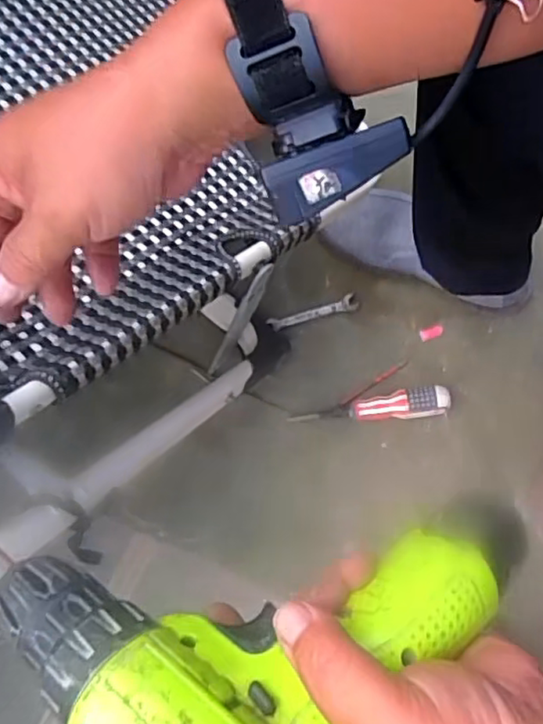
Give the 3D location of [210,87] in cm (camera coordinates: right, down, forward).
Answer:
(-2.2, -11.1, 25.8)

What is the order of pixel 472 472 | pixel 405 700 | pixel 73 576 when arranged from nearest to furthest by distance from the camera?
pixel 405 700 < pixel 73 576 < pixel 472 472

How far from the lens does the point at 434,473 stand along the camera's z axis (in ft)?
2.292

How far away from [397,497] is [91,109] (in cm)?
55.7

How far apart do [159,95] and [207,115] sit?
2.2 centimetres

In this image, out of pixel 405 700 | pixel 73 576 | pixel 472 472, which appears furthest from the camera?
pixel 472 472

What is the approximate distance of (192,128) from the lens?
0.270 metres

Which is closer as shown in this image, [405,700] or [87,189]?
[405,700]

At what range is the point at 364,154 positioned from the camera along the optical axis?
0.279 meters

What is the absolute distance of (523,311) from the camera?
0.712 m

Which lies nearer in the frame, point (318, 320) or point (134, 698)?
point (134, 698)

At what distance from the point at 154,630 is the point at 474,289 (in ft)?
1.649

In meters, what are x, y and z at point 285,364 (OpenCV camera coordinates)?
(0.023, 0.005, 0.756)

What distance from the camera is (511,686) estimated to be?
229mm

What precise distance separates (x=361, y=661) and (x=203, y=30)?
0.243m

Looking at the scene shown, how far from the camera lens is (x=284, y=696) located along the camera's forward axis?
22.5 centimetres

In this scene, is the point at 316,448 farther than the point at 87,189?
Yes

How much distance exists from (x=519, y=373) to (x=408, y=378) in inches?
5.19

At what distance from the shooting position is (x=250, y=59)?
0.813 ft

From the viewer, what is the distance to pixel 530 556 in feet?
2.179

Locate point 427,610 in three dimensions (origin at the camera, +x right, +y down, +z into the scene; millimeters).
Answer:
(65, 101, 243)

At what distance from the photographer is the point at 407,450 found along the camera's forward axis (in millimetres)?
709

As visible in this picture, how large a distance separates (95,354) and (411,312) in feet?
1.337
